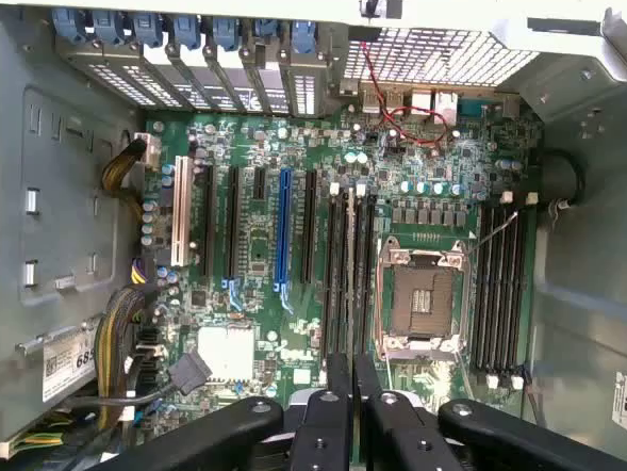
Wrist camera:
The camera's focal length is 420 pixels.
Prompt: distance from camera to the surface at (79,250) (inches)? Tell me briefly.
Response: The distance between the lens and the surface at (79,250) is 10.4 inches.

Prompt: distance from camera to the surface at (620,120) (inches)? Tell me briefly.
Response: The distance between the lens and the surface at (620,120) is 10.1 inches.

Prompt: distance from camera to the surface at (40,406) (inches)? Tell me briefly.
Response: The distance between the lens and the surface at (40,406) is 9.2 inches.

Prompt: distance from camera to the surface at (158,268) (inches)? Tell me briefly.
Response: The distance between the lens and the surface at (158,268) is 13.2 inches.

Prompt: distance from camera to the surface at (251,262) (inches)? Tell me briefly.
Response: The distance between the lens and the surface at (251,262) is 13.4 inches.

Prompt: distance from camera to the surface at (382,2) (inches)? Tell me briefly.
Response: The distance between the lens and the surface at (382,2) is 7.3 inches.

